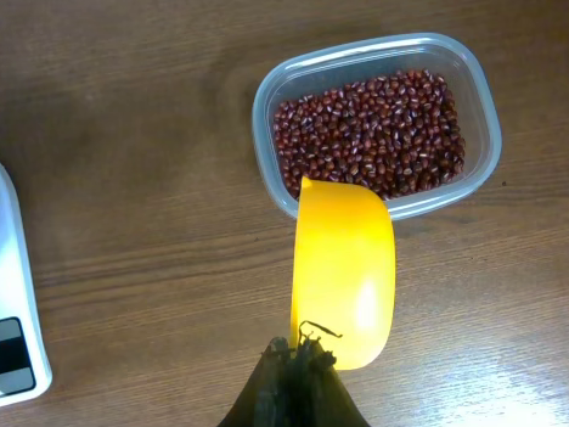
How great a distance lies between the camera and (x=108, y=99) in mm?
340

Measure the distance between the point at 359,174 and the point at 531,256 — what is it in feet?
0.557

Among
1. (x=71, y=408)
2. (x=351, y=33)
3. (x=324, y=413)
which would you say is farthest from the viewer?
(x=351, y=33)

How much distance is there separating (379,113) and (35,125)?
0.929 ft

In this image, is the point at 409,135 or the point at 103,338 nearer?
the point at 409,135

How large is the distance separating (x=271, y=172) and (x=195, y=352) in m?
0.160

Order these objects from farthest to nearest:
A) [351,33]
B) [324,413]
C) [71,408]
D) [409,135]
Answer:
[351,33] > [71,408] > [409,135] > [324,413]

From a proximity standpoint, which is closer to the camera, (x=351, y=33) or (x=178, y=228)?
(x=178, y=228)

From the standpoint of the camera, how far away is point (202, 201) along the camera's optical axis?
32.8 cm

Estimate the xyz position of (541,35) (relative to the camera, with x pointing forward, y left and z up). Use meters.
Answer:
(0.347, -0.234, 0.162)

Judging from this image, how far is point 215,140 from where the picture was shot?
0.334 meters

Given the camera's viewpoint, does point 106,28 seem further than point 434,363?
Yes

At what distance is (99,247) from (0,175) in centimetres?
9.0

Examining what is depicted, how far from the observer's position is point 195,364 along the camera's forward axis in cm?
31.2

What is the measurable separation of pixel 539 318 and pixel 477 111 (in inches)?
7.11

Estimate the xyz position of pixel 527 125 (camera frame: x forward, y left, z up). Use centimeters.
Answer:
(33.5, -21.2, 7.7)

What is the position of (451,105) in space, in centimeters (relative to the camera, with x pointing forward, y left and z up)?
(29.0, -12.5, 8.1)

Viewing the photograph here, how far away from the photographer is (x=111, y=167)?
0.332 m

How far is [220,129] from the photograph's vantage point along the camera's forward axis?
336 mm

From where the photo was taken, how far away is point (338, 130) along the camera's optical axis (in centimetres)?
29.2

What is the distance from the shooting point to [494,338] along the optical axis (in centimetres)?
31.2

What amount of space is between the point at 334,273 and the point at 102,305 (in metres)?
0.284

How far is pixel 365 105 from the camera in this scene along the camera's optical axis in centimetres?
29.3
